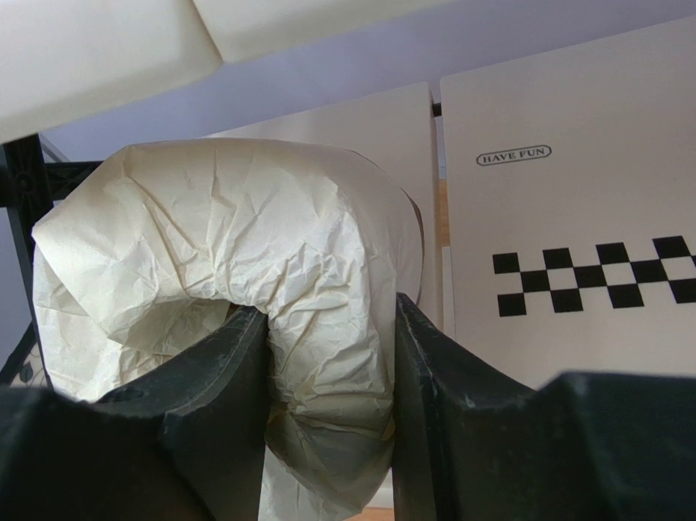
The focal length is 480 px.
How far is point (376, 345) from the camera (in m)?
0.114
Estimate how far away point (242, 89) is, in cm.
60.1
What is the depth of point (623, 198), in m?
0.246
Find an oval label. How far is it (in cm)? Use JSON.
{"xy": [537, 152], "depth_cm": 28.2}
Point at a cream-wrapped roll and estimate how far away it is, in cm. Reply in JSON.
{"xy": [268, 225], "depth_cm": 11.8}
